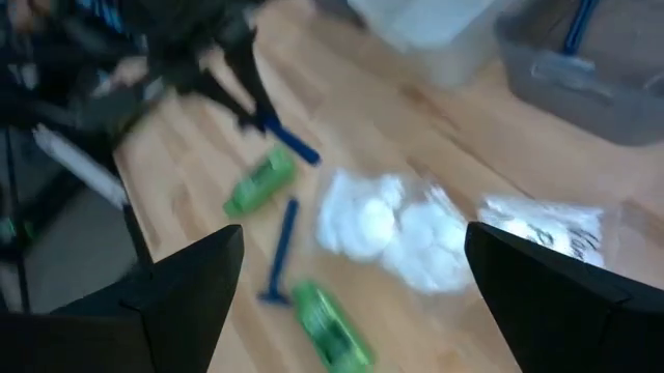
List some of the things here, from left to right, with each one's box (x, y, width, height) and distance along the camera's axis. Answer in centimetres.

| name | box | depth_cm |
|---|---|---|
| green bottle | [224, 146, 73, 72] | 37.7 |
| green bottle | [293, 281, 83, 92] | 28.3 |
| clear plastic bag | [315, 169, 157, 125] | 29.4 |
| white plastic bin | [349, 0, 164, 89] | 27.2 |
| clear plastic bag | [478, 196, 140, 72] | 23.7 |
| gray plastic bin | [495, 0, 169, 146] | 20.8 |

